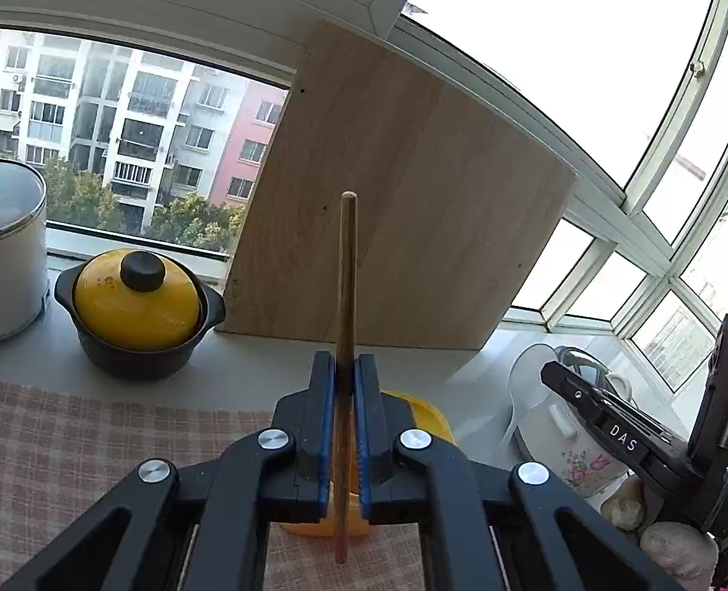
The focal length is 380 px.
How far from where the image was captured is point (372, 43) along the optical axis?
13.80 inches

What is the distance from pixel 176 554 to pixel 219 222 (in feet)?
1.785

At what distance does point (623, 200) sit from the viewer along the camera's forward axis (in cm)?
87.1

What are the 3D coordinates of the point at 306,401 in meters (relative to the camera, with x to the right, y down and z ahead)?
(-0.015, 0.027, 0.095)

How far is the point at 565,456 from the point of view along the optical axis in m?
0.496

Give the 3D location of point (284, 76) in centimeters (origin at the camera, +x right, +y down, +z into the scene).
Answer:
(-9.1, -25.3, 38.4)

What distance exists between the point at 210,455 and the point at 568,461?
0.504m

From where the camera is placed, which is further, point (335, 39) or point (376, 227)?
point (376, 227)

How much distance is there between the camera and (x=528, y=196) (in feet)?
1.916

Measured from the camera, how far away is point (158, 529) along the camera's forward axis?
0.168 ft

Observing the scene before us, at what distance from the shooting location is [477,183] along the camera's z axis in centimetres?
52.3

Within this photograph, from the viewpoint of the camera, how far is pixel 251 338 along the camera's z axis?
51.5cm

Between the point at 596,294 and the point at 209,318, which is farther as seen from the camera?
the point at 596,294

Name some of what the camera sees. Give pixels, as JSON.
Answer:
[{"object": "yellow container", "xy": [425, 415]}, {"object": "wooden stick-like utensil", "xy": [347, 273]}]

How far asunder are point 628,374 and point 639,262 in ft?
1.469

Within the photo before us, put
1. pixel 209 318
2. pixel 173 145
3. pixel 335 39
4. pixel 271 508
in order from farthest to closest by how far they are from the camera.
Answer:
pixel 173 145 → pixel 209 318 → pixel 335 39 → pixel 271 508

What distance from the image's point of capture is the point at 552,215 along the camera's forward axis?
25.32 inches

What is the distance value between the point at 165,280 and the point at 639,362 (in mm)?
1789
